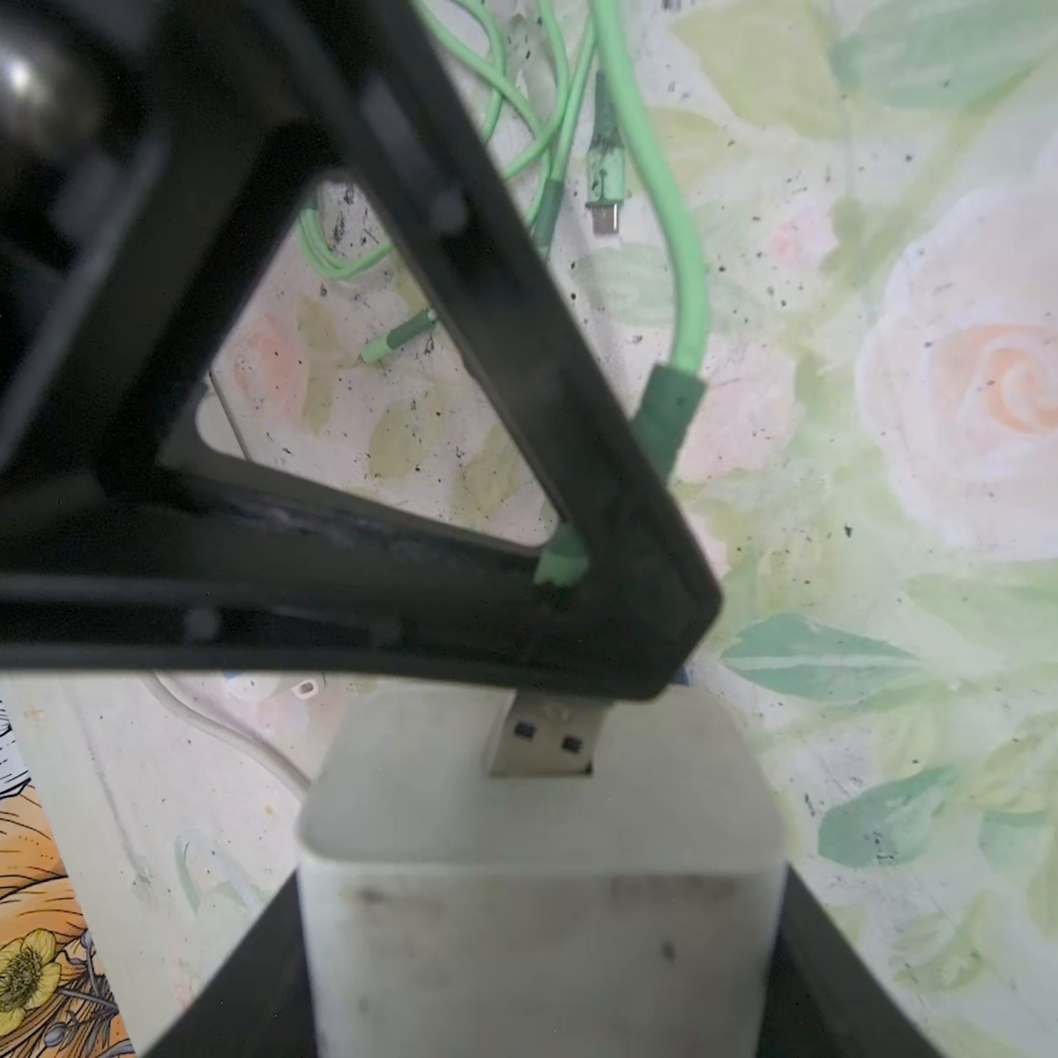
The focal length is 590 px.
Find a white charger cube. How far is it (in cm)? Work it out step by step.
Pixel: (540, 862)
Edges: (298, 874), (784, 874)
Apparent size = 784 - 298 = 486 px
Actual size: about 5.5 cm
Depth = focal length * actual size / apparent size = 590 * 5.5 / 486 = 6.7 cm
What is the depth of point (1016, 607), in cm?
15.9
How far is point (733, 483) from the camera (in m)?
0.185
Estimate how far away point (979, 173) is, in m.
0.144
